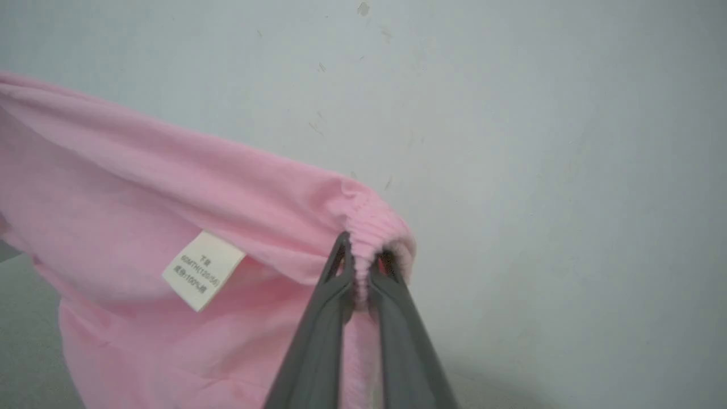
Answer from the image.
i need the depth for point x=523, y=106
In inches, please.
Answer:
14.2 inches or so.
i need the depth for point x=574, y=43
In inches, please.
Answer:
12.7 inches or so.
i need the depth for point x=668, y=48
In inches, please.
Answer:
11.5 inches or so.
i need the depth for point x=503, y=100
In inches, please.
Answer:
14.4 inches or so.
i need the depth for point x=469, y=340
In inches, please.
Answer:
21.1 inches or so.
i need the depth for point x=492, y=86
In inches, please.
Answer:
14.4 inches or so.
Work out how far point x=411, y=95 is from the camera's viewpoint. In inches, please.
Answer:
Close to 15.9 inches.
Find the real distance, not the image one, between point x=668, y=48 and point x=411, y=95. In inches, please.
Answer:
approx 11.7 inches
